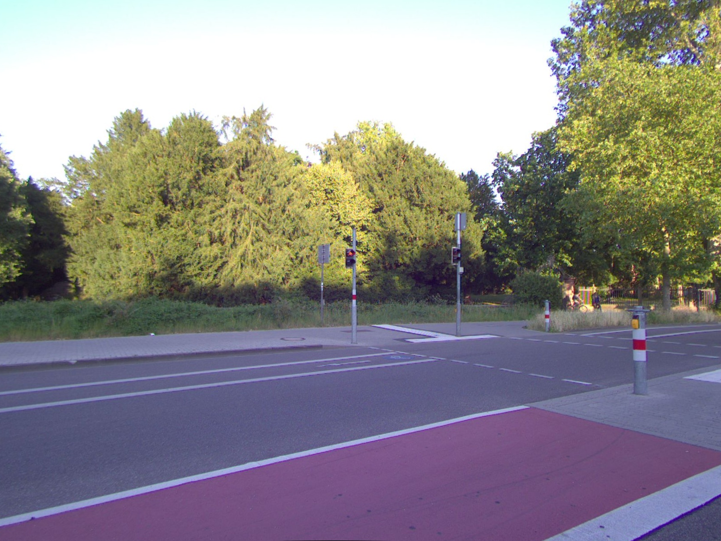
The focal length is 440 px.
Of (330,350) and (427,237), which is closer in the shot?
(330,350)

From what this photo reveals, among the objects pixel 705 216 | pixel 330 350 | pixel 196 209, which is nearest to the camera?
pixel 330 350

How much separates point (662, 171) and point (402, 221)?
62.3ft

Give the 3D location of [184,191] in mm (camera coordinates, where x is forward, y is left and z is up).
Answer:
(34506, 13950, 6037)

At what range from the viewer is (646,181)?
937 inches

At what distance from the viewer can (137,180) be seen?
101ft

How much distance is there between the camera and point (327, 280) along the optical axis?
33493mm

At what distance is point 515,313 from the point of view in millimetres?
26919

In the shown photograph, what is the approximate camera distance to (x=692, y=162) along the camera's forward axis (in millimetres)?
26348

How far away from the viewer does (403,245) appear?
38.9m

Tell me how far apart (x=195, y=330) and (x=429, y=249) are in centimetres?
2567

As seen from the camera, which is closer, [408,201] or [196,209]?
[196,209]

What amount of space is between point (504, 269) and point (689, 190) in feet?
85.4

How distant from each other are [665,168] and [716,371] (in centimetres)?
1935

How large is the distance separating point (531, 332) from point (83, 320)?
1566 centimetres

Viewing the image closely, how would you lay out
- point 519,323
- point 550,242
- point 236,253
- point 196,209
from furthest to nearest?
point 550,242 → point 196,209 → point 236,253 → point 519,323

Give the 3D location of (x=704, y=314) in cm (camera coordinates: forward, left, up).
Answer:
(2629, -1948, -244)

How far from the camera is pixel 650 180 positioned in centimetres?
2295

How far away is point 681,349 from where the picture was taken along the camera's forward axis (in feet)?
39.6

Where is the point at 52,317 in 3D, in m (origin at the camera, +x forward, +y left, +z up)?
(13.86, 9.98, -1.46)

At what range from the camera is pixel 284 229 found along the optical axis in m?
34.6

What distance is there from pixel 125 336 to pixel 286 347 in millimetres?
5406
